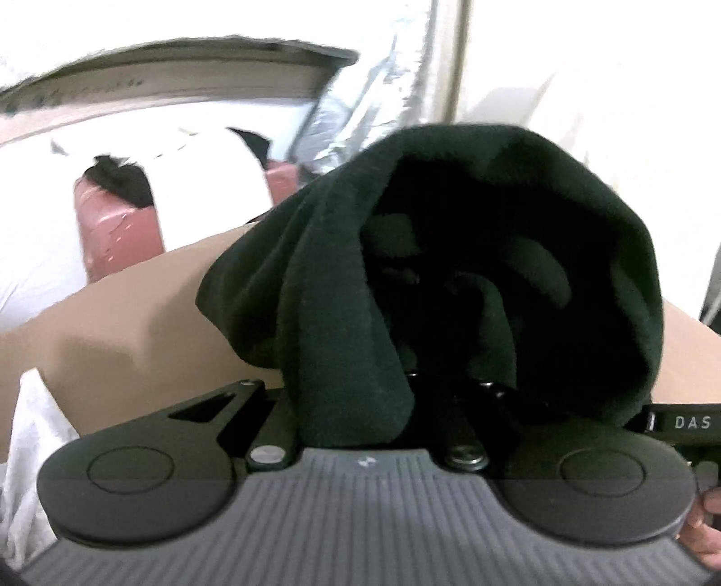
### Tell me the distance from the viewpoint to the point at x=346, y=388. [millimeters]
73 mm

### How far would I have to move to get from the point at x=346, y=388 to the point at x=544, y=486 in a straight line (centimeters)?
4.7 cm

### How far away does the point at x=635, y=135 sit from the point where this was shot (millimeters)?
614 mm

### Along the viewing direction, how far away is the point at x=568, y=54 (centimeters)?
78.6 cm

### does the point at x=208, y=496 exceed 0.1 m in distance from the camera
No

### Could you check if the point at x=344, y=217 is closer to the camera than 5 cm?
No

